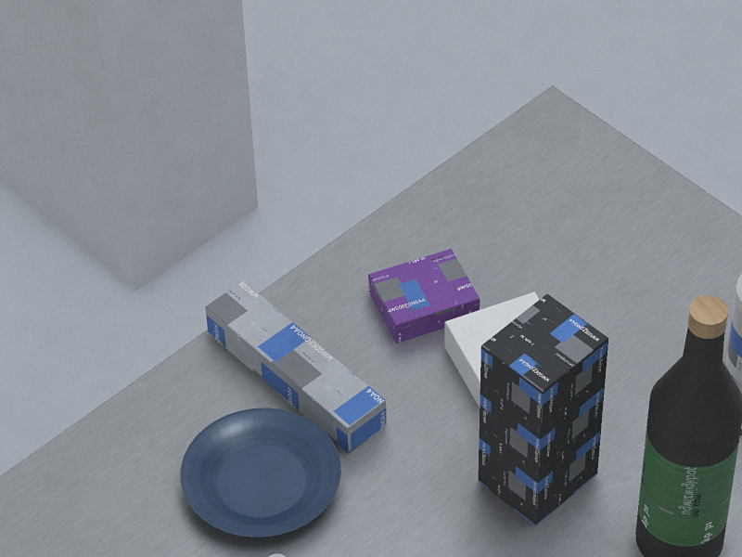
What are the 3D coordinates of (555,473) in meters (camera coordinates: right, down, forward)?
(0.157, 0.167, 2.109)

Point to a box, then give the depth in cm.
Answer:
(422, 294), 228.3 cm

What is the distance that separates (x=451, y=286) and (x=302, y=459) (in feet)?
0.748

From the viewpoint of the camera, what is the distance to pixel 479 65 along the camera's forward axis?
386.2 cm

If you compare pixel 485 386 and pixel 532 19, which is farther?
pixel 532 19

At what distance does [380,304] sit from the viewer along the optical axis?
90.16 inches

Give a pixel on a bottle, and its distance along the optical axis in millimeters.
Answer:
(691, 445), 1972 millimeters

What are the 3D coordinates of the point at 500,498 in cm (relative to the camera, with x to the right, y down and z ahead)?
(11.3, 19.2, 216.0)

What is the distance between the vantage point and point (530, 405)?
2028mm

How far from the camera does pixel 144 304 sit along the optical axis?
3548 millimetres

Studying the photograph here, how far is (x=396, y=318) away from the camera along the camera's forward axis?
226.4 centimetres

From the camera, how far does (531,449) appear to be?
6.786ft

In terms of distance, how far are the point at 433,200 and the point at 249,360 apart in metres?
0.271

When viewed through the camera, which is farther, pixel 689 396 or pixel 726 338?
pixel 726 338

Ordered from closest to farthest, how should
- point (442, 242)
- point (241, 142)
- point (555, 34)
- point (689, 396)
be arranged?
point (689, 396) → point (442, 242) → point (241, 142) → point (555, 34)

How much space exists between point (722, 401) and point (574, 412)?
15.6 centimetres

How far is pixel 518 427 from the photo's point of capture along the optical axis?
2065mm

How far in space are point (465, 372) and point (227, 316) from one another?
22.3 centimetres

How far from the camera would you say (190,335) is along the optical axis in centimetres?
350.8
